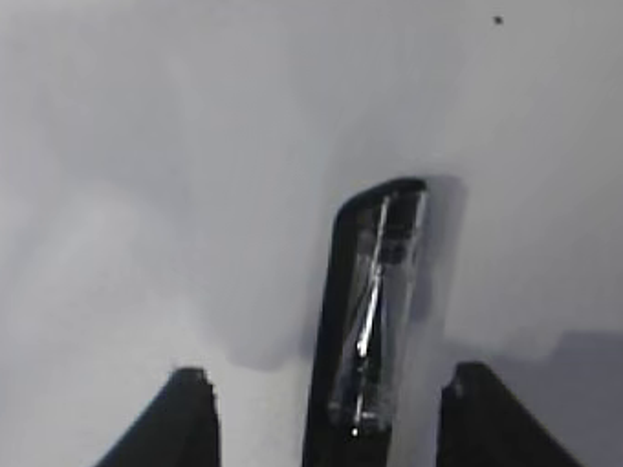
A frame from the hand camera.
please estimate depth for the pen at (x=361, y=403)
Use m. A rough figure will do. Roughly 0.14 m
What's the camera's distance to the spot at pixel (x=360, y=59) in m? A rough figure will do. Roughly 0.14 m
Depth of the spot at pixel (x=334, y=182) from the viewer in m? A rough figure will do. Roughly 0.14 m
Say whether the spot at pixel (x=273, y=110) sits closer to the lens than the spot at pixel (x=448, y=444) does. No
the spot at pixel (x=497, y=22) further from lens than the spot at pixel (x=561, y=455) Yes
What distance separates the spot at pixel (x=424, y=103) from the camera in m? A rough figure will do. Roughly 0.14 m
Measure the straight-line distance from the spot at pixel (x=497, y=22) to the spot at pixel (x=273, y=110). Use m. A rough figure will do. Roughly 0.04 m
